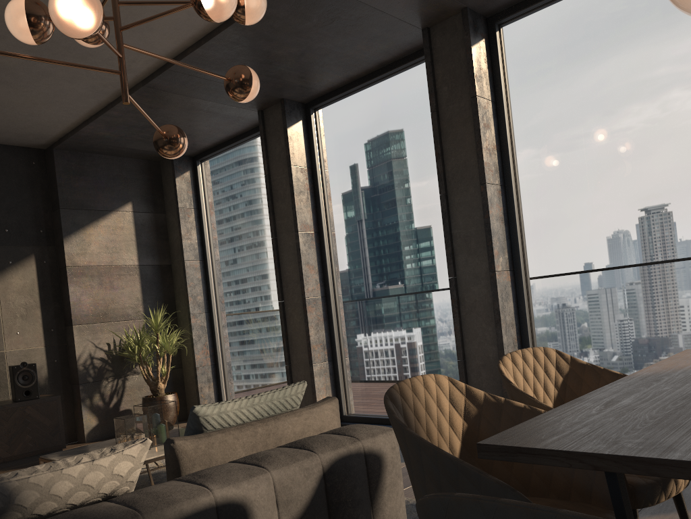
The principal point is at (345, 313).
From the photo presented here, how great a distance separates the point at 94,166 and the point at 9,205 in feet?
3.06

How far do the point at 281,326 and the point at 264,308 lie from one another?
0.69m

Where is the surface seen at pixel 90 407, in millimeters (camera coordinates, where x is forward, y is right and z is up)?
(6127, -2626, -954)

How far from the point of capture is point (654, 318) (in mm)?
3661

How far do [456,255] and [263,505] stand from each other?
2.89 meters

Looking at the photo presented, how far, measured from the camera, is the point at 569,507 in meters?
1.55

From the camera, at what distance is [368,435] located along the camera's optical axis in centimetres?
221

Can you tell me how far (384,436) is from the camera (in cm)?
224

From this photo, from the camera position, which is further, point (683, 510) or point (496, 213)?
point (496, 213)

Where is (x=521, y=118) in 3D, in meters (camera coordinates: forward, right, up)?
(4.15, 1.23, 1.36)

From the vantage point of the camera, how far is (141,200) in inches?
264

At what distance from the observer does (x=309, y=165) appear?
5.52m

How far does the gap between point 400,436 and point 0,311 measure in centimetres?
554

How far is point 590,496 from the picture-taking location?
1.60 meters

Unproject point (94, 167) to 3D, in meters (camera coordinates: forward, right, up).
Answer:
(6.36, -2.67, 1.56)

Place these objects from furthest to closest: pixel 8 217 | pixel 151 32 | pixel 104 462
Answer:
1. pixel 8 217
2. pixel 151 32
3. pixel 104 462

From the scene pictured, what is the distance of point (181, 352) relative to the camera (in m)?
6.92

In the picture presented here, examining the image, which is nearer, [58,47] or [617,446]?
[617,446]

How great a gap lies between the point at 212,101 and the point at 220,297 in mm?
2267

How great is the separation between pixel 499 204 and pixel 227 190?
3392mm

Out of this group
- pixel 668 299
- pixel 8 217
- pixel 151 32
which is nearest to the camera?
pixel 668 299

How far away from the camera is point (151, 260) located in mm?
6747

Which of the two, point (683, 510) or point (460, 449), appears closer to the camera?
point (460, 449)
